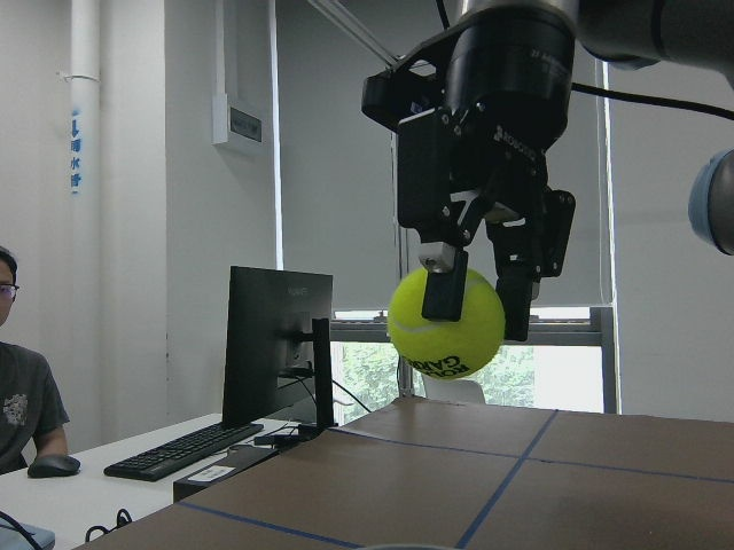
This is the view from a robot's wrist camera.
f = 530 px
Question: The point at (617, 280): more than 1.8 m from the lens or not? (yes/no)
Answer: Yes

Question: Which is nearest the camera out of the point at (184, 375) and the point at (467, 41)?
Answer: The point at (467, 41)

Question: Looking at this photo, would you say the point at (728, 20) is nearer to the camera than the point at (638, 300)? (yes/no)
Answer: Yes

Question: How far away does the point at (641, 509) sit from the point where this was shot? (Unit: m)
Answer: 0.69 m

